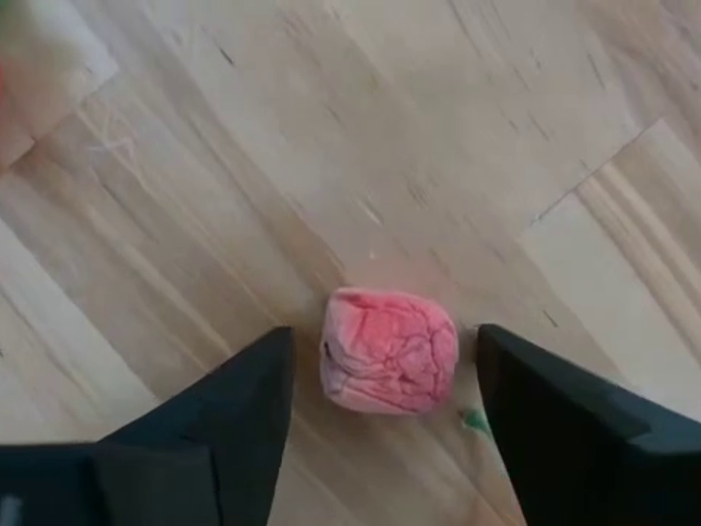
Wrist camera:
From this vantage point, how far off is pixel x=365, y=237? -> approximately 4.3 inches
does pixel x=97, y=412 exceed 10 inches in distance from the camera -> nope
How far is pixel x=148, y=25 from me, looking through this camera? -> approximately 4.2 inches
